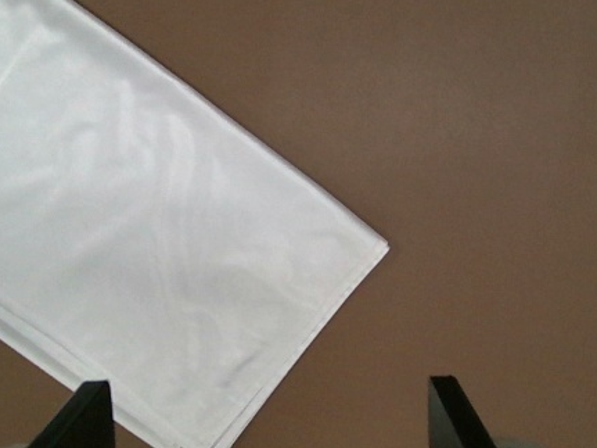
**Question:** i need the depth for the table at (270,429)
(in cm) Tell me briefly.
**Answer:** Looking through the camera, the table at (270,429) is about 62.9 cm away.

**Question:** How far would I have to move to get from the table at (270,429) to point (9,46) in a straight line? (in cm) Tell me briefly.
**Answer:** The distance from the table at (270,429) to point (9,46) is 51.7 cm.

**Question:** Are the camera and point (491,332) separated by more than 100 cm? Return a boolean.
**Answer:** false

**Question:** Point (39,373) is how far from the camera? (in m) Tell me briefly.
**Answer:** Along the camera's viewing axis, point (39,373) is 0.626 m out.

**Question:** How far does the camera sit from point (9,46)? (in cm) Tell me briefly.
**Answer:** In this image, the depth of point (9,46) is roughly 57.7 cm.

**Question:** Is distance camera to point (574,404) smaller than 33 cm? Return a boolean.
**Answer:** false

